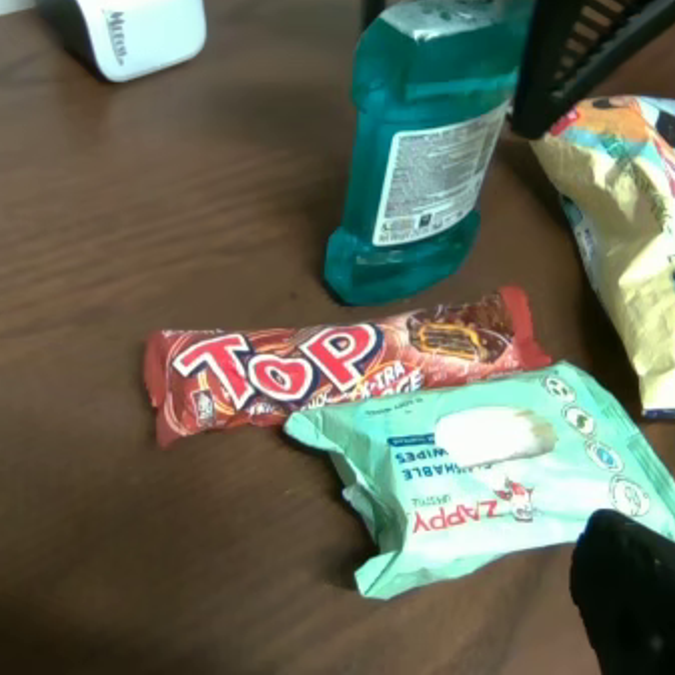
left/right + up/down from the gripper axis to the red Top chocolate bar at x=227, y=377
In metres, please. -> 0.012 left / 0.062 down
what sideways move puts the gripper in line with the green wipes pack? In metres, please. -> 0.074 right
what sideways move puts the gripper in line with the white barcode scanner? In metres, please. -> 0.089 left
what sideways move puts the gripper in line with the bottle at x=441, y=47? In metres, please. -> 0.065 right
